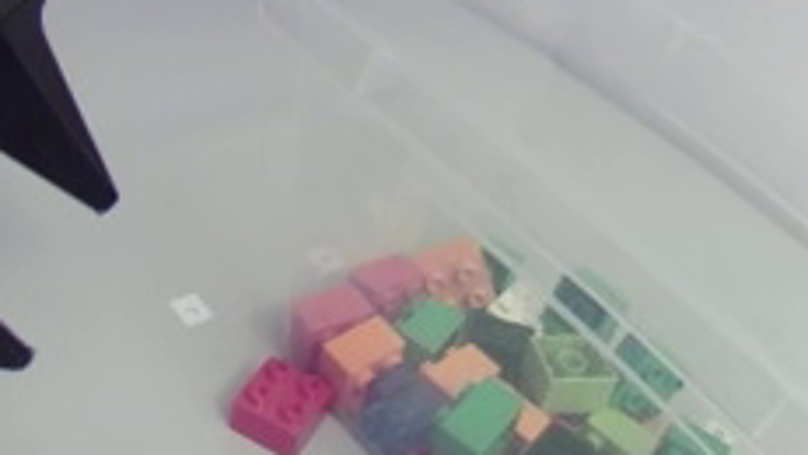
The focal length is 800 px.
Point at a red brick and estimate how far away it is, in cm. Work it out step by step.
Pixel: (271, 404)
Endpoints: (256, 441), (305, 368)
Size in pixels = sqrt((305 - 256)^2 + (441 - 368)^2) = 88 px
Physical size ≈ 3.8 cm
Depth = focal length * physical size / size in pixels = 800 * 3.8 / 88 = 34.5 cm
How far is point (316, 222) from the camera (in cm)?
30.4
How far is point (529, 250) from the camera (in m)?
0.211
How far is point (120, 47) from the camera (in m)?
0.546
